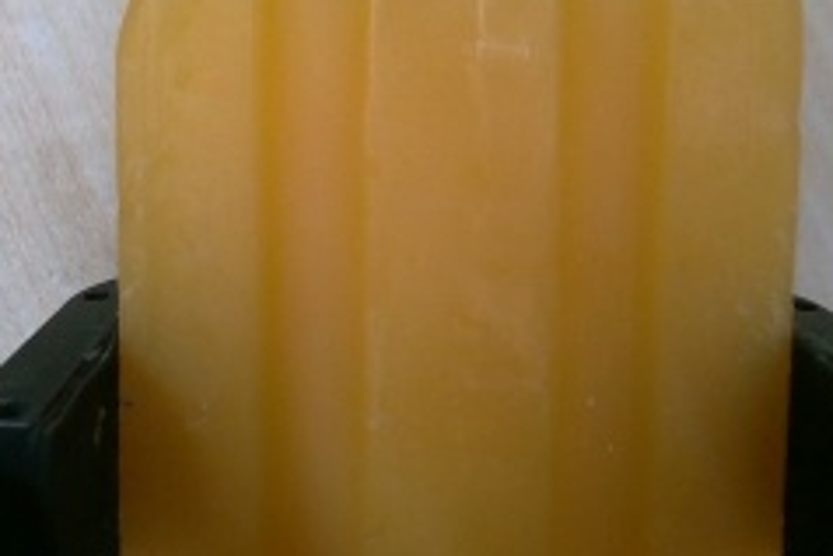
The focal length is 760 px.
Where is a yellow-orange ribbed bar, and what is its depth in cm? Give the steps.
Pixel: (460, 127)
Edge pixels: (124, 307), (789, 307)
Size in the image = 789 - 124 = 665 px
Actual size ≈ 6.6 cm
Depth = focal length · actual size / size in the image = 760 · 6.6 / 665 = 7.5 cm
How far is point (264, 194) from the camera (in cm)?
7.2
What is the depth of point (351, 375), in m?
0.072
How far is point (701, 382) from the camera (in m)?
0.075
